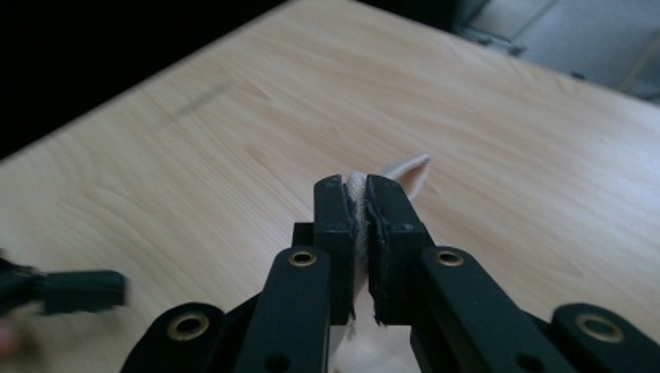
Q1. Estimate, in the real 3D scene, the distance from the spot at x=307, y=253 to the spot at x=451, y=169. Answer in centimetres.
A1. 21.0cm

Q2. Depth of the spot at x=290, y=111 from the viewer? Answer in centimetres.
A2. 31.0cm

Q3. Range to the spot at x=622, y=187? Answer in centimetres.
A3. 23.6cm

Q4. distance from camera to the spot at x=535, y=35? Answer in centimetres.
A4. 156.7cm

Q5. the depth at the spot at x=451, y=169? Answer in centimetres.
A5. 25.6cm

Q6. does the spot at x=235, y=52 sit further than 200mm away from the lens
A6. yes

